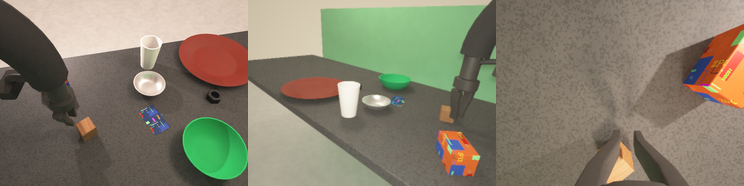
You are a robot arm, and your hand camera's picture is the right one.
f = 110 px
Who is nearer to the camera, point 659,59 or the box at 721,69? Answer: box at 721,69
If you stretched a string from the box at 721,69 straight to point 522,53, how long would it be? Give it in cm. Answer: 25.6
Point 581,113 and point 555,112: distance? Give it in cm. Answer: 4.1
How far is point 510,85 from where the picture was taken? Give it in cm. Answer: 17.1
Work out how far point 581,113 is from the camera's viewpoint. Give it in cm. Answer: 17.9
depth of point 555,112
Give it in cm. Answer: 17.8
